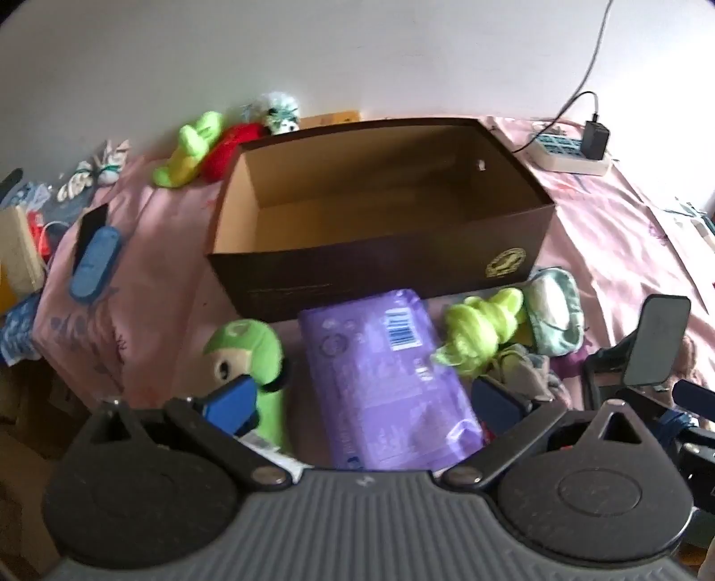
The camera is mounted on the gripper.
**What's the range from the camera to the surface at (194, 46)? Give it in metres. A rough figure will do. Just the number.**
0.44

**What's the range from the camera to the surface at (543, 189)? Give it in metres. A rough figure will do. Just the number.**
0.28

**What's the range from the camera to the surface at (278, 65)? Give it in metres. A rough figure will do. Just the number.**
0.51

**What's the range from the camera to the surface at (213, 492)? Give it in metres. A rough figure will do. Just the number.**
0.05

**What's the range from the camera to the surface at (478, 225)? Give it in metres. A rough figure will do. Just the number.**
0.25

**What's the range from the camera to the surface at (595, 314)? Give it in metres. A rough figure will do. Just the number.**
0.31

